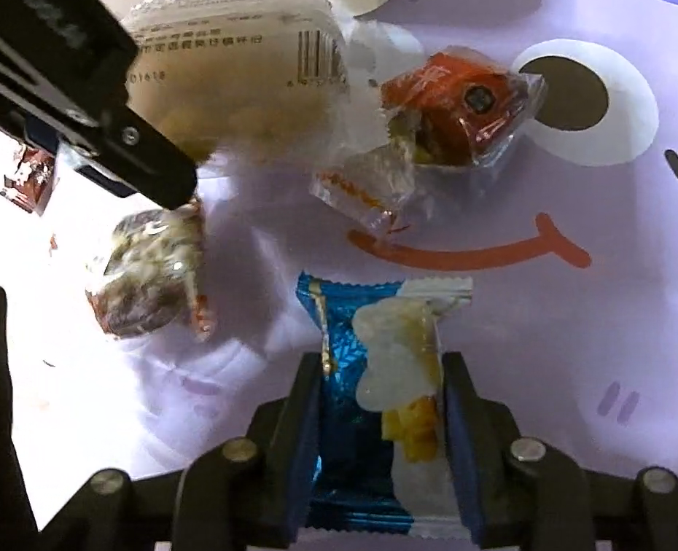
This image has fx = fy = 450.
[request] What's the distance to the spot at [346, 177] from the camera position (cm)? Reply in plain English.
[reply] Looking through the camera, the spot at [346, 177] is about 14.9 centimetres away.
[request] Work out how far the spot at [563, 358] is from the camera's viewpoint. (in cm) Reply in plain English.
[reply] From where the picture was taken, the spot at [563, 358] is about 13.5 centimetres away.
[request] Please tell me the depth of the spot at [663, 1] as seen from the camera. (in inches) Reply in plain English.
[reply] From the viewpoint of this photo, the spot at [663, 1] is 6.3 inches away.
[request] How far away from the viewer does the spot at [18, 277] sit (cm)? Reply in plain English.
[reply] From the lens, the spot at [18, 277] is about 22.2 centimetres away.
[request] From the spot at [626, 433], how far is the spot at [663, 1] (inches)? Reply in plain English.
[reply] Straight-line distance, the spot at [626, 433] to the spot at [663, 1]: 8.8 inches.
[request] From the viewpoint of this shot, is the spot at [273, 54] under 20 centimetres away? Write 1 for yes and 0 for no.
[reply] 1
